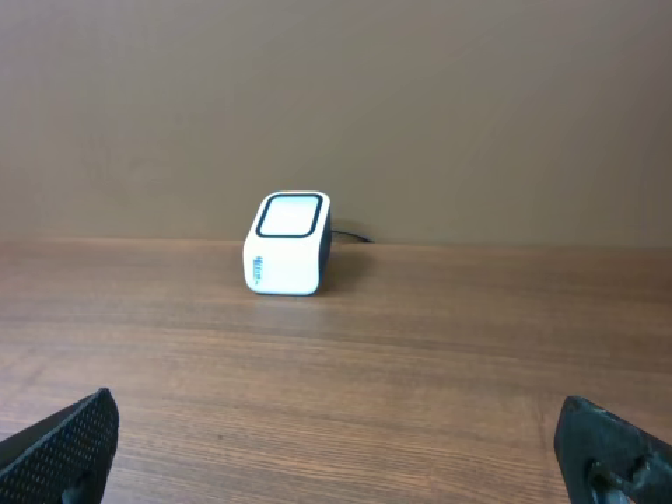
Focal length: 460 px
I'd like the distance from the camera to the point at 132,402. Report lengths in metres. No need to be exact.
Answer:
about 0.38 m
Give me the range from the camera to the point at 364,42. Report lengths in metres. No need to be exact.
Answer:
about 0.54 m
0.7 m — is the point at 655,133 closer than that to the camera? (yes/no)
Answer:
yes
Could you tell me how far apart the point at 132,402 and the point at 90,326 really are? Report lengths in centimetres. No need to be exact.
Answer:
about 16 cm
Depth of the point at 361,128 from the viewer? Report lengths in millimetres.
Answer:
about 581 mm
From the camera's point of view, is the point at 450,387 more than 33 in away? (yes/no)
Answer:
no
